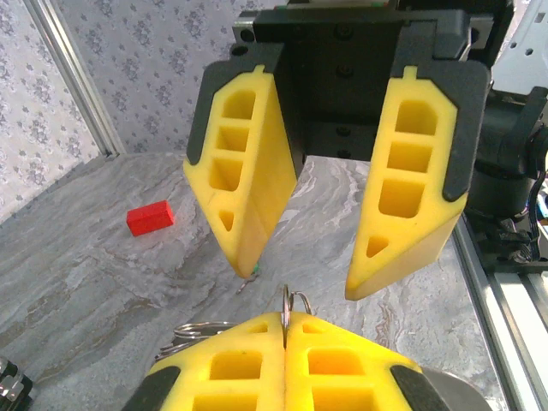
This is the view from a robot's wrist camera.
Q: Does the red block at pixel 152,217 measure less than 0.025 metres from side to side?
A: No
Q: Depth to the red block at pixel 152,217, please. Report lengths in m. Digits only.
A: 0.487
Q: What size is the red block at pixel 152,217 along its longest edge? Report lengths in m. Digits only.
A: 0.064
